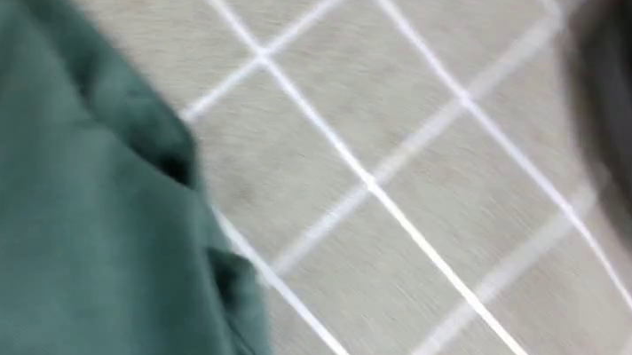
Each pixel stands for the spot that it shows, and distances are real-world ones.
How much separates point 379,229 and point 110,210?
73 mm

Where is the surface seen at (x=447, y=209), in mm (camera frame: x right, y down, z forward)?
(37, 9, 228)

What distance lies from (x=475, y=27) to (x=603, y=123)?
48 millimetres

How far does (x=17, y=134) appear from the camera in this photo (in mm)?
191

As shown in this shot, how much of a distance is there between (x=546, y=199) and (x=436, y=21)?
62mm

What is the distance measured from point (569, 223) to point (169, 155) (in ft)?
0.39

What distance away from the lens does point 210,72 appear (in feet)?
0.71

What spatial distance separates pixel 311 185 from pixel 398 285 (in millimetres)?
36

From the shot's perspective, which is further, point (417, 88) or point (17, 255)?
point (417, 88)

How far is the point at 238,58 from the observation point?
222 millimetres

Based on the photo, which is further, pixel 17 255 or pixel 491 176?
pixel 491 176

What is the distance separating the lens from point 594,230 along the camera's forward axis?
0.24 meters

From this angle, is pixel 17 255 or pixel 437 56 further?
pixel 437 56

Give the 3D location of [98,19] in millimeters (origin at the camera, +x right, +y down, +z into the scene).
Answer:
(-56, -40, 210)

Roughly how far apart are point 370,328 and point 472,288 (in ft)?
0.11

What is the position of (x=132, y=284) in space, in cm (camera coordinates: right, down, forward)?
(-4.4, 2.5, 19.0)

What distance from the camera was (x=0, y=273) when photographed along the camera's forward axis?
18.4cm

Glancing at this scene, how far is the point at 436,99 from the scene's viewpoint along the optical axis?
0.778ft

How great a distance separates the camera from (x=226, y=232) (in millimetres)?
206

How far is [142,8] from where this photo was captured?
0.22 meters

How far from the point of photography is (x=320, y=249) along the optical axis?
21.5cm
